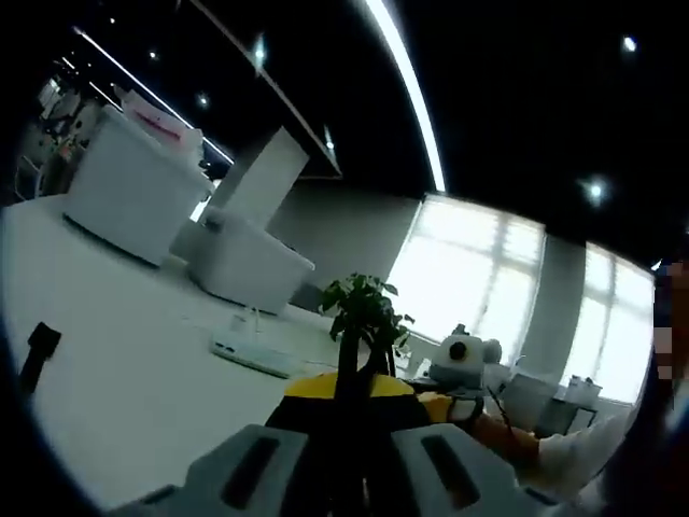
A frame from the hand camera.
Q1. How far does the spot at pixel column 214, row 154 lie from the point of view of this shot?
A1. about 4.1 metres

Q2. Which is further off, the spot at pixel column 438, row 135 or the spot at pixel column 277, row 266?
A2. the spot at pixel column 438, row 135

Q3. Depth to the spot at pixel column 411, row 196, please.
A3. about 3.1 metres

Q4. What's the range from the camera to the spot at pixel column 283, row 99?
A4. about 2.2 metres

